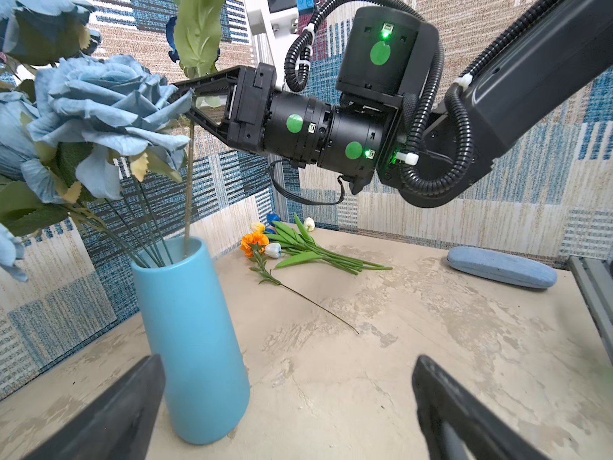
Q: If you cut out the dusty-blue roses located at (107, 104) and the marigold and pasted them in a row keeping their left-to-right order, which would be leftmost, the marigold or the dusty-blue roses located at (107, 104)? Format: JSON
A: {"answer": "the dusty-blue roses"}
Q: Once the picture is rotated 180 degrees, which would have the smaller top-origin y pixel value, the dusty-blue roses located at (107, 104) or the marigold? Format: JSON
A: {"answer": "the marigold"}
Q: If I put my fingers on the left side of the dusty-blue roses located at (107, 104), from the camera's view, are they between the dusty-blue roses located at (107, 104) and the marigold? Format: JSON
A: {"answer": "no"}
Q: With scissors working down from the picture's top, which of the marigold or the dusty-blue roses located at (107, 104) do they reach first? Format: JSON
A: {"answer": "the dusty-blue roses"}
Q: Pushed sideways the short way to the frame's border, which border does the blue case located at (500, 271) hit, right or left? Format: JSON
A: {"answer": "right"}
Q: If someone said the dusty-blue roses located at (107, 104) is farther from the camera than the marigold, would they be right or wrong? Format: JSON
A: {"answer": "wrong"}
